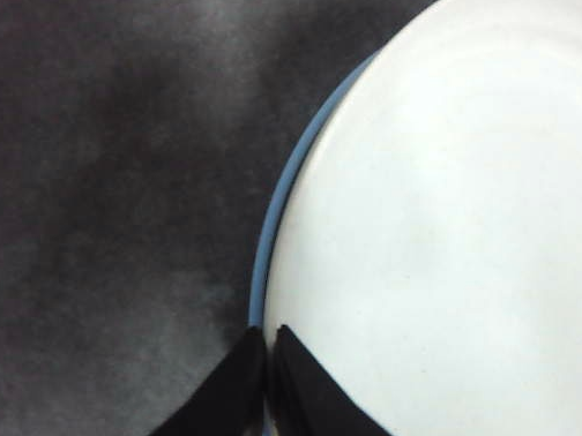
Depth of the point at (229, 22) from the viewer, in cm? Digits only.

16.9

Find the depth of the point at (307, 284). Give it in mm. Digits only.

125

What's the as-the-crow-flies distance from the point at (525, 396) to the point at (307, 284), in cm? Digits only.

10.0

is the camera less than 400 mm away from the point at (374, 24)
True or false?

True.

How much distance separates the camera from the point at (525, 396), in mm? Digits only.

178

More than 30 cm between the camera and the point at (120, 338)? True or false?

False.

